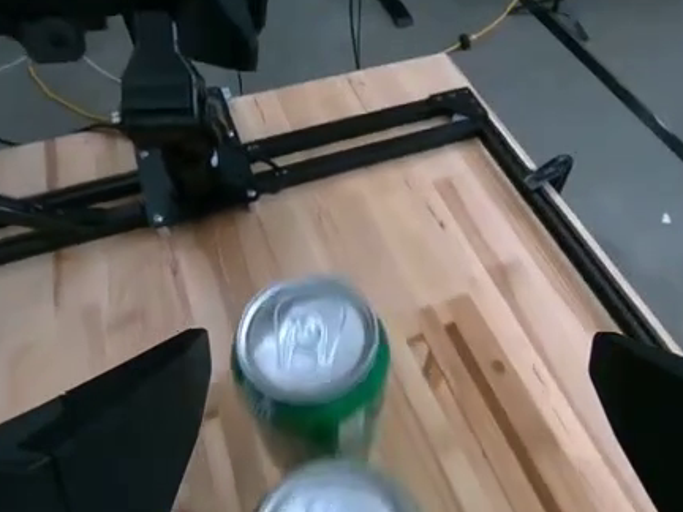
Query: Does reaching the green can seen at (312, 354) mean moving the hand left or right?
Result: Left
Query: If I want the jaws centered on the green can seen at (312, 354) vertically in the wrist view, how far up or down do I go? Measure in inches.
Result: 1.7 inches down
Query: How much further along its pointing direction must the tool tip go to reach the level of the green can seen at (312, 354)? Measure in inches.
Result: 2.8 inches
